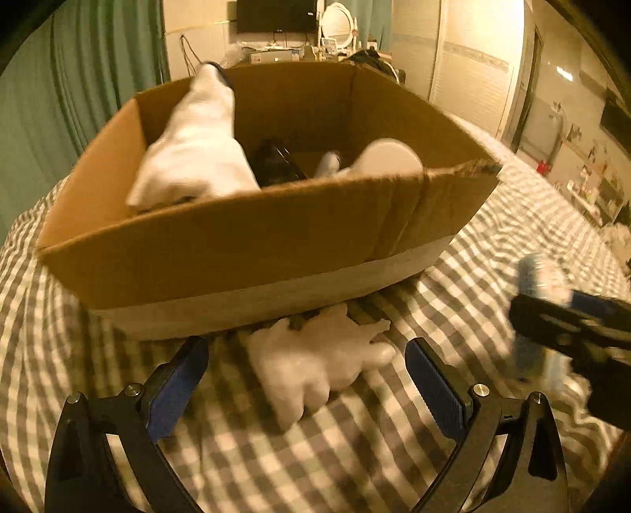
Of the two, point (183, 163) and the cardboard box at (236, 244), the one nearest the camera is the cardboard box at (236, 244).
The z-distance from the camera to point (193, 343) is 4 inches.
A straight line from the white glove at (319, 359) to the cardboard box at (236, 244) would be 3 inches long.
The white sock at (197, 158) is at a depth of 4 inches.
